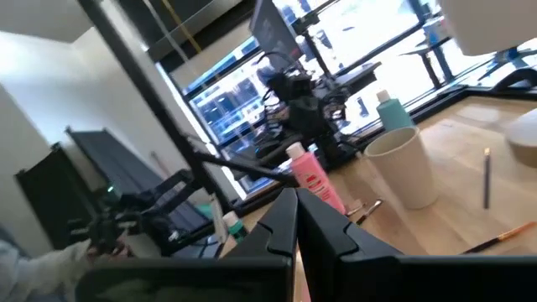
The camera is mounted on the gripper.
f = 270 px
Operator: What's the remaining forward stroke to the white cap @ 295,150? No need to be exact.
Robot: 37 cm.
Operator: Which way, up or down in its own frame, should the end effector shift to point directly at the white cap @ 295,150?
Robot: Down.
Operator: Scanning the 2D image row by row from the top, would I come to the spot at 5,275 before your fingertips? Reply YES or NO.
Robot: NO.
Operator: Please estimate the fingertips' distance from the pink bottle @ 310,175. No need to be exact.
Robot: 39 cm.
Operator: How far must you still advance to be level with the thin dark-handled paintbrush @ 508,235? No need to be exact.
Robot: 15 cm.
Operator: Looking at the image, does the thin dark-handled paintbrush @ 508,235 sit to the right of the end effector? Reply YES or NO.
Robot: YES.
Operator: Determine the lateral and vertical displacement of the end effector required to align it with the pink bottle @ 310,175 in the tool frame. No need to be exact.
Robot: 5 cm right and 16 cm down.
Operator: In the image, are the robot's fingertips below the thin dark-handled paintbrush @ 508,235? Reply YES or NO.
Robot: NO.
